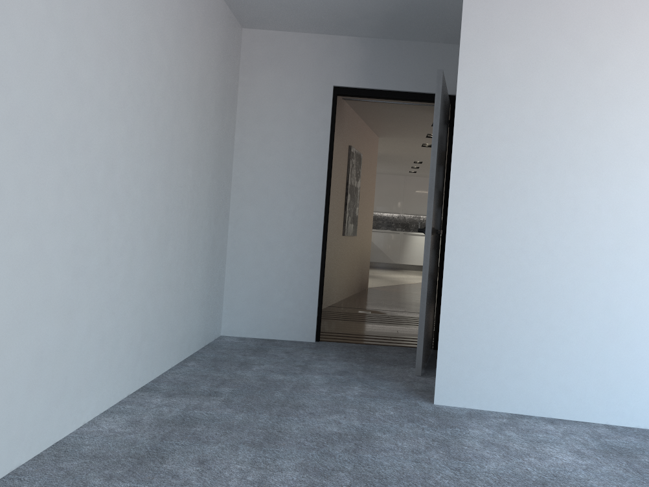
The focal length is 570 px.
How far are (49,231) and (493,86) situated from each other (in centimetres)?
224

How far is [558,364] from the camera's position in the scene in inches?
116

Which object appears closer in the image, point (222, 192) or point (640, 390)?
point (640, 390)

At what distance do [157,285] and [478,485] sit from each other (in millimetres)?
2056

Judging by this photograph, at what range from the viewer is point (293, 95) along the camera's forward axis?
4.66 metres

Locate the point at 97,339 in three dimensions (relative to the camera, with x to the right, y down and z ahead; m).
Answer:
(-1.01, 0.43, 2.68)

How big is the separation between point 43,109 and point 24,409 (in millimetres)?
1075

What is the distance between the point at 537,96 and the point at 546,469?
1879 millimetres

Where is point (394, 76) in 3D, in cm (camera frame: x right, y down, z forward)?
(57, -136, 458)

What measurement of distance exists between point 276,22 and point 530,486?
3.73 metres

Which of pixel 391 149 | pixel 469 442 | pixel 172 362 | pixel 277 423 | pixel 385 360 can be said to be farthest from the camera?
pixel 391 149

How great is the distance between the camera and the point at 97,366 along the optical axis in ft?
8.86

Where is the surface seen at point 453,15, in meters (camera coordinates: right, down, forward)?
(0.91, -1.61, 3.93)

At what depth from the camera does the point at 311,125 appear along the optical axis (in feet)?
15.3

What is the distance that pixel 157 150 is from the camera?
10.4 feet

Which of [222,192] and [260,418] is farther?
[222,192]

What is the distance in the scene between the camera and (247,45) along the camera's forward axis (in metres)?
4.69

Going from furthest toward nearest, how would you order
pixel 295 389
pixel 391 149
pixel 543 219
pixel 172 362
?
pixel 391 149
pixel 172 362
pixel 295 389
pixel 543 219

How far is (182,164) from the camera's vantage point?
11.7ft

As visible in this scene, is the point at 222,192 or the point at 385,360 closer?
the point at 385,360

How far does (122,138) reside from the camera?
109 inches

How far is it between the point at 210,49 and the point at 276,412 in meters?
2.44

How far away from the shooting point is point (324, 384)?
3.43 m
